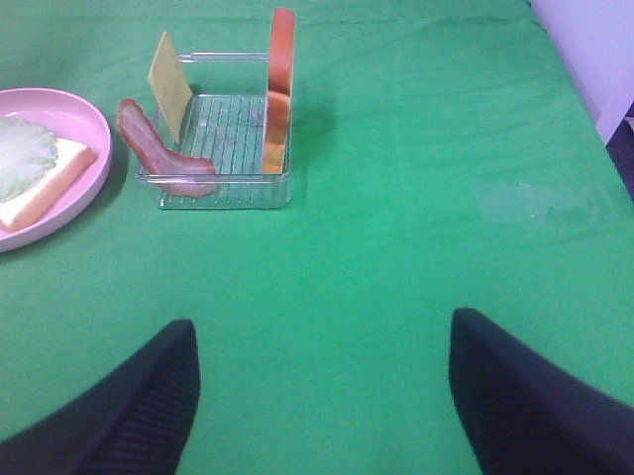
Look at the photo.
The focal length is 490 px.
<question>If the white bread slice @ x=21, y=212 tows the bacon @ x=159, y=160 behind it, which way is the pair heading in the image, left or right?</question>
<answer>left</answer>
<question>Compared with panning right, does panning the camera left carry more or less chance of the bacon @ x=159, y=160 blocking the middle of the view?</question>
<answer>more</answer>
